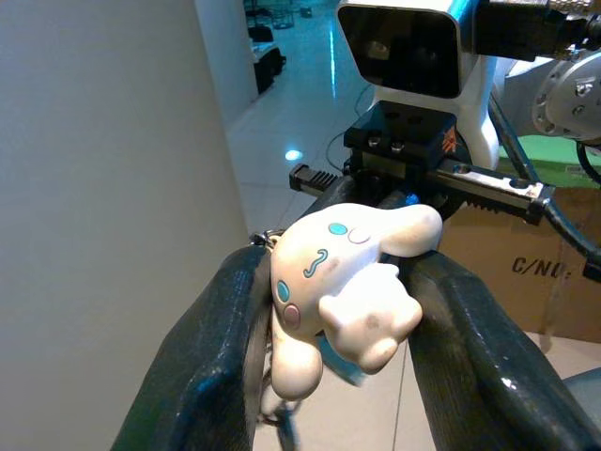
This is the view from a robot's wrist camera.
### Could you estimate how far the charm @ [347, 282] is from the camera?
8.6 centimeters, roughly.

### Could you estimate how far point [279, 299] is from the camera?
8.9 centimeters, roughly.

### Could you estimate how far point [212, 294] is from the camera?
7.4 centimeters, roughly.

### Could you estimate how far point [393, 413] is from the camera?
91.8 centimeters, roughly.

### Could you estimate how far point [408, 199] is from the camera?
14.7 centimeters, roughly.

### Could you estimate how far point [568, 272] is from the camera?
81.8 centimeters, roughly.

